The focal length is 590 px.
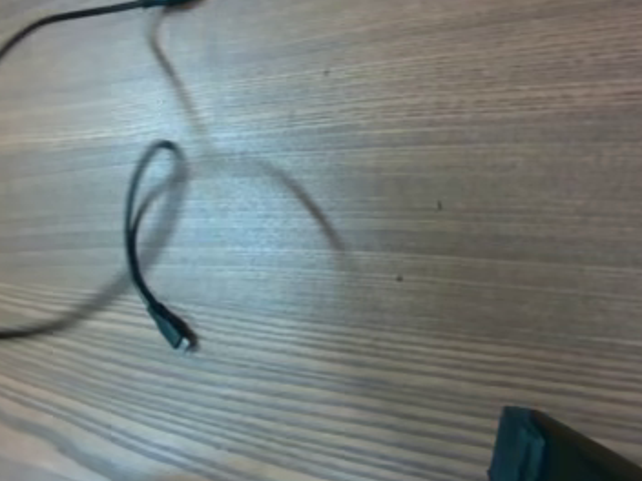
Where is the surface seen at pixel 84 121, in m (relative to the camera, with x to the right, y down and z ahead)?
(-0.196, -0.099, 0.464)

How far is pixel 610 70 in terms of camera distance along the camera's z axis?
33.1 centimetres

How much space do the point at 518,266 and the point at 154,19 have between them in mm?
318

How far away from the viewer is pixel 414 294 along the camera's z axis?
360 millimetres

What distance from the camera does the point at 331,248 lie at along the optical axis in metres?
0.380

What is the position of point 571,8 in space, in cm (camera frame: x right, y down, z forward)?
(13.3, -12.6, 33.9)

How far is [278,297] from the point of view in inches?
15.42

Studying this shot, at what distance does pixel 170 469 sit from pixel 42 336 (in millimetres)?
159

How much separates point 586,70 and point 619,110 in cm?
2.7

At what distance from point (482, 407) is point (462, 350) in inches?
1.23

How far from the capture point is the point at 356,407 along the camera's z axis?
369 mm

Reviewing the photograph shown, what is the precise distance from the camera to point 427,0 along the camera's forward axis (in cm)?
36.7

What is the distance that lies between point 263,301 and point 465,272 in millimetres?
129

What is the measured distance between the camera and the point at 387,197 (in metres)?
0.369

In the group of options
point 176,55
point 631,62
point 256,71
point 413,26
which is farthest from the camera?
point 176,55

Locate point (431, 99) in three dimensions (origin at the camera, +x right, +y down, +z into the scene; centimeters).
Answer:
(6.3, -8.4, 36.3)

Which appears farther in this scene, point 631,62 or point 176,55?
point 176,55

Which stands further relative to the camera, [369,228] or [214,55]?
[214,55]

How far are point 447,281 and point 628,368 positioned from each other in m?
0.094

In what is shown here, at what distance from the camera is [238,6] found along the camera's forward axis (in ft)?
1.365

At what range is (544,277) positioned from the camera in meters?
0.336

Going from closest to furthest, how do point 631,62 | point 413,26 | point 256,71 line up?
point 631,62, point 413,26, point 256,71

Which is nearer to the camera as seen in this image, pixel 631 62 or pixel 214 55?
pixel 631 62
